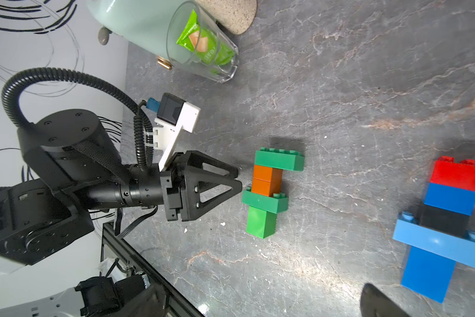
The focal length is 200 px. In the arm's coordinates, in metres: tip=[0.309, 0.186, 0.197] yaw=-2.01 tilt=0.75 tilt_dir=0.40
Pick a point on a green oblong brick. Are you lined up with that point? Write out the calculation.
Green oblong brick: at (274, 205)
Going straight down, the gripper lands at: (349, 224)
Error right in the image ≈ -0.089 m
Error up in the image ≈ 0.019 m
Image right, in the arm's axes = (cos(yaw), sin(yaw)) = (cos(-2.01), sin(-2.01)) = (-0.425, -0.905)
Image up, in the arm's axes = (-sin(yaw), cos(yaw)) = (0.905, -0.425)
Move = error right × image right + error up × image up = -0.089 × (-0.425, -0.905) + 0.019 × (0.905, -0.425) = (0.055, 0.072) m
New position = tip + move = (0.309, 0.186) + (0.055, 0.072) = (0.364, 0.258) m
Distance to move = √(0.055² + 0.072²) = 0.091 m
Lined up (within 0.02 m)? 0.091 ≥ 0.02, so no
